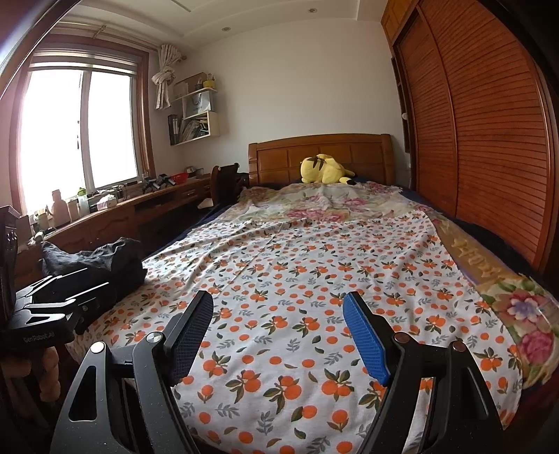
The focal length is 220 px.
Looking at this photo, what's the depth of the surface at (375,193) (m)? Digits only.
1.378
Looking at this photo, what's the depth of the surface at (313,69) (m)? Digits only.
1.611
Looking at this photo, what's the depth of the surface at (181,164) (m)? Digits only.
2.120
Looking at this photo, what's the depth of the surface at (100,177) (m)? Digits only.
1.244
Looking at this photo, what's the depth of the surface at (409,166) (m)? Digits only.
1.720
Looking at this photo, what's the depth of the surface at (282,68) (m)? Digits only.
1.663
